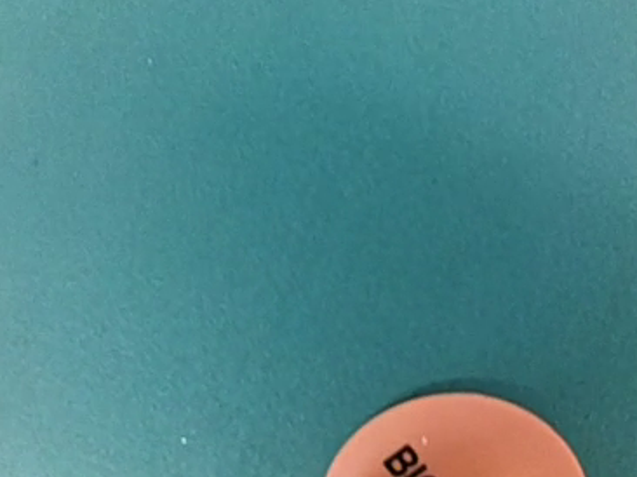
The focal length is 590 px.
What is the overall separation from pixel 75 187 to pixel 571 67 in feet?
0.34

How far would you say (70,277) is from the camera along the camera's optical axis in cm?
11.9

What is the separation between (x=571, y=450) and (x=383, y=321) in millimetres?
42

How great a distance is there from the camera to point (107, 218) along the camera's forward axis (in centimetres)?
11.8

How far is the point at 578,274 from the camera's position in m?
0.10

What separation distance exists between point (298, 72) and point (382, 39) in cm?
1.8

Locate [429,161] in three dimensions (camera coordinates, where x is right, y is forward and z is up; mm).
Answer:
(20, 105, 14)

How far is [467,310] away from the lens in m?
0.10

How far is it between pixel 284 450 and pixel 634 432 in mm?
64

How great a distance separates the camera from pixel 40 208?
12.3 cm

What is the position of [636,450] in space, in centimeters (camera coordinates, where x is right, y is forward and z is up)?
(5.6, 9.1, -3.9)

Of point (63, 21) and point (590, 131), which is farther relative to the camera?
point (63, 21)

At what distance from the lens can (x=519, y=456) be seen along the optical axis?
0.09 m

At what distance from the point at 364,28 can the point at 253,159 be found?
0.110ft

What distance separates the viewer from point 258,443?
10.6cm

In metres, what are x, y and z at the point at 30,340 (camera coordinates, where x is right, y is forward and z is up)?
(-0.064, 0.120, -0.022)

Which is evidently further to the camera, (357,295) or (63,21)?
(63,21)

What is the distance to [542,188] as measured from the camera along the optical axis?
0.330ft

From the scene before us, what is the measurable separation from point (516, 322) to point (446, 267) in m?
0.02

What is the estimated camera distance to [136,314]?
0.376 feet
